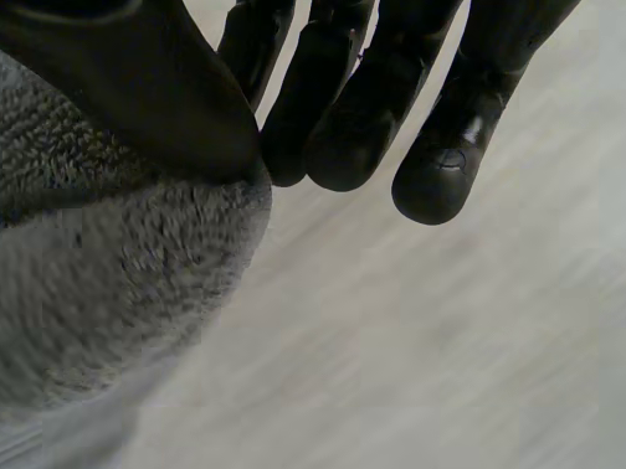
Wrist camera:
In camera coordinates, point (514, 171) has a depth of 54.1 centimetres.
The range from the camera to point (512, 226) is 52.4 centimetres.
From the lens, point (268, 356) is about 53.0 centimetres away.
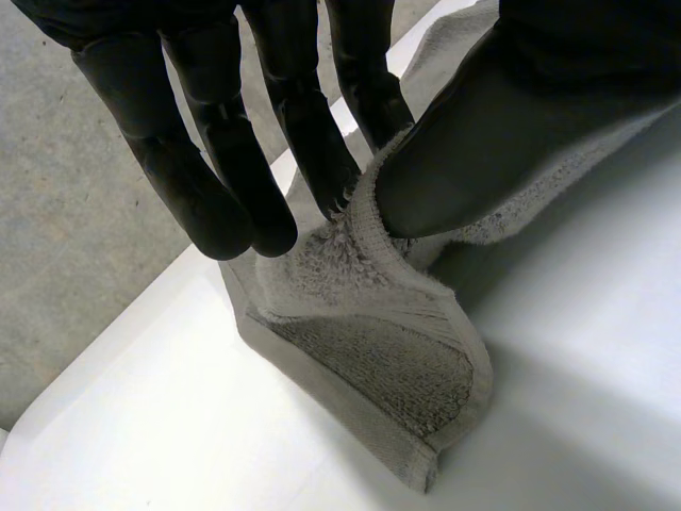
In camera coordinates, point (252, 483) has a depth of 21.2 centimetres.
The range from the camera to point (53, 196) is 57.4 centimetres.
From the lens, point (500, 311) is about 18.7 centimetres away.
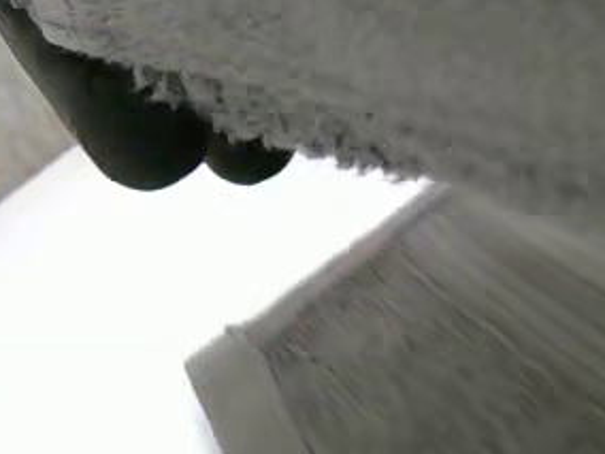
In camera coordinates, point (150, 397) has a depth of 26.3 centimetres.
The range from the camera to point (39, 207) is 50.6 centimetres.
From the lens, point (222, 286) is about 29.4 centimetres away.
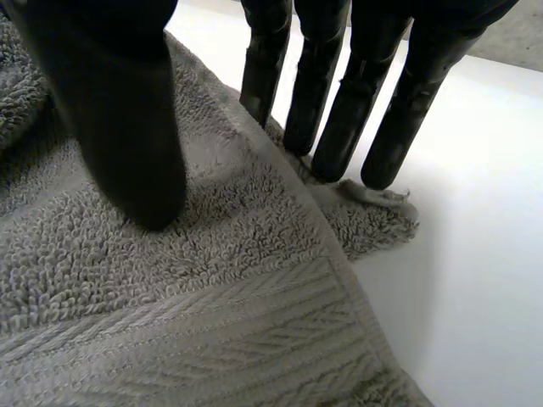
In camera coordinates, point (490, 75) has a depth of 40.7 centimetres.
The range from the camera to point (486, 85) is 37.0 centimetres.
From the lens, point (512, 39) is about 45.9 centimetres away.
